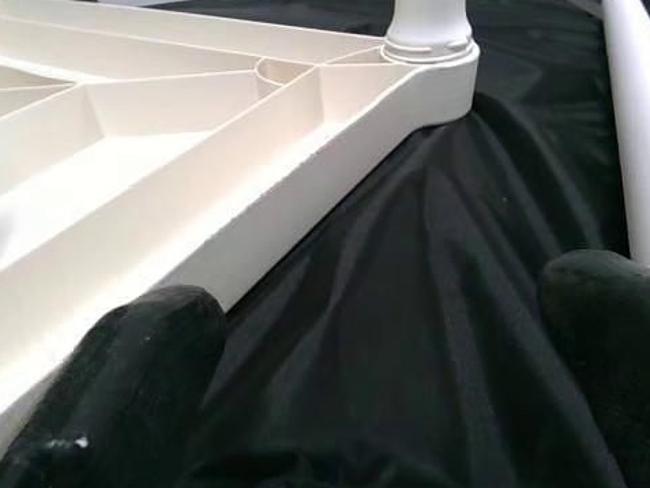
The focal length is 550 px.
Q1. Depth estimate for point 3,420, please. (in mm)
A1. Approx. 106 millimetres.

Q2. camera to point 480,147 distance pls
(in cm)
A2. Approx. 26 centimetres.

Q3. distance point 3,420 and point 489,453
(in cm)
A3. Approx. 11 centimetres.

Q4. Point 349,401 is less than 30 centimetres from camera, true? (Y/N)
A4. Y.

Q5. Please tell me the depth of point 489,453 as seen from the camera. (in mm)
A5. Approx. 133 millimetres.

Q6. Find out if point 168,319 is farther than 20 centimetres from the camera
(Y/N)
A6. N.

